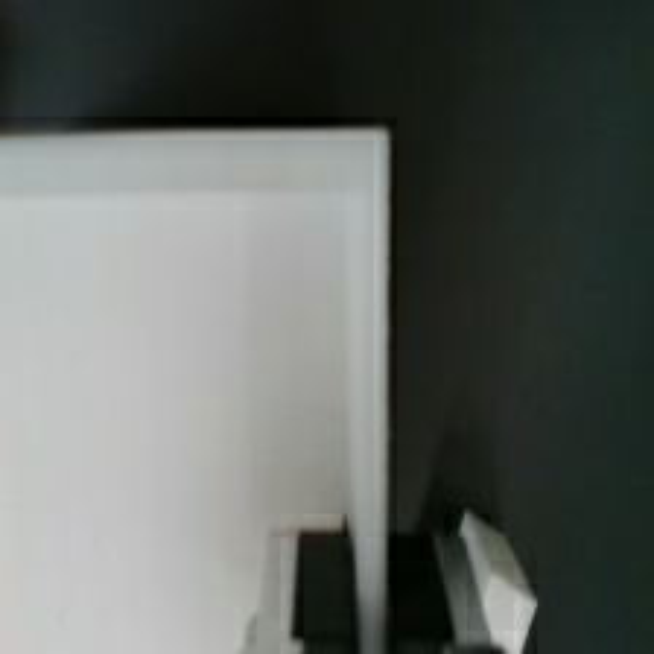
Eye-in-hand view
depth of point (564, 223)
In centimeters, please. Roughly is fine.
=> 19 centimeters
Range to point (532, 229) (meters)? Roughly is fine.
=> 0.19 meters
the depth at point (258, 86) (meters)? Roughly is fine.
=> 0.18 meters
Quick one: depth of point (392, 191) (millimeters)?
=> 186 millimeters
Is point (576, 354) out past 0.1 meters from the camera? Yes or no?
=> yes
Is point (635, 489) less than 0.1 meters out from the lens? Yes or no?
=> no
